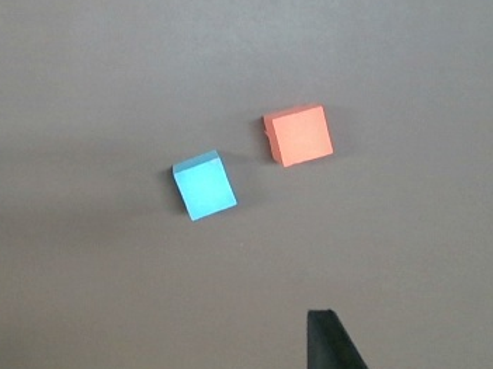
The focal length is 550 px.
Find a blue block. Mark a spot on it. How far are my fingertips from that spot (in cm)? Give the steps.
Where the fingertips would meet: pixel (148, 319), depth ≈ 16.4 cm
Blue block: pixel (201, 178), depth ≈ 64.4 cm
Forward = object depth - fingertip depth = 64.4 - 16.4 = 48.0 cm
Right of the fingertips ≈ 3.1 cm
Down from the fingertips ≈ 0.8 cm
Straight-line distance = √(forward² + right² + down²) = √(48.0² + 3.1² + 0.8²) = 48.1 cm
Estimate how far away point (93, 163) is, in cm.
69.5
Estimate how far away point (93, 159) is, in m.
0.69
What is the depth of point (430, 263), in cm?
72.2
